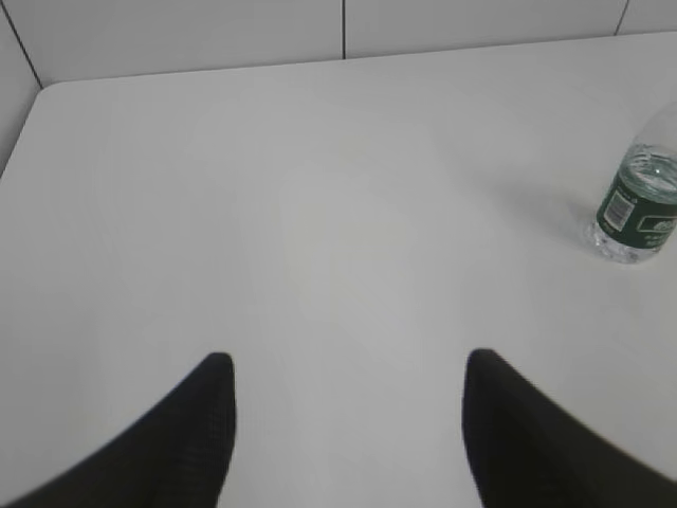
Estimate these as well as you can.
Q1. the depth at the spot at pixel (194,30)? (in millimeters) Use a full sentence.
A1. The spot at pixel (194,30) appears at a camera distance of 668 mm.

Q2. Quick one: depth of the spot at pixel (371,476)? (in millimeters) Use a full sentence.
A2. The spot at pixel (371,476) lies at roughly 346 mm from the camera.

Q3. How much distance separates the camera from the spot at pixel (140,187)? (in millimeters) Use a full sentence.
A3. The depth of the spot at pixel (140,187) is 545 mm.

